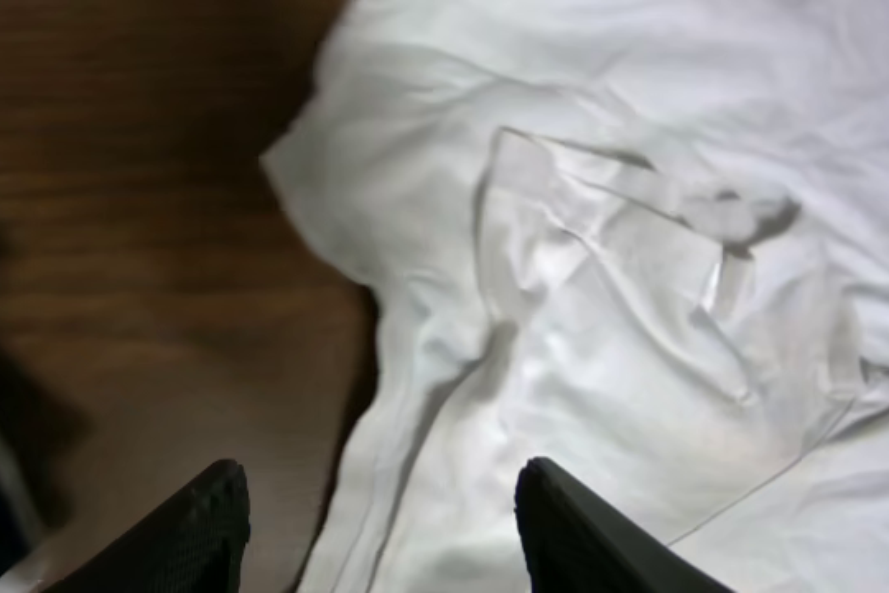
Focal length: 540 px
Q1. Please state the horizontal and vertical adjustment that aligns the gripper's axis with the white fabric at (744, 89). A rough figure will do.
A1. Slide 156 millimeters to the right and 52 millimeters up.

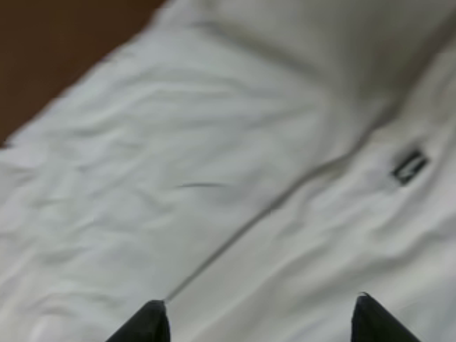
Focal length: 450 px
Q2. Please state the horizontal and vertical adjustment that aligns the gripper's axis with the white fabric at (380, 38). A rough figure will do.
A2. Slide 61 millimeters to the right and 36 millimeters up.

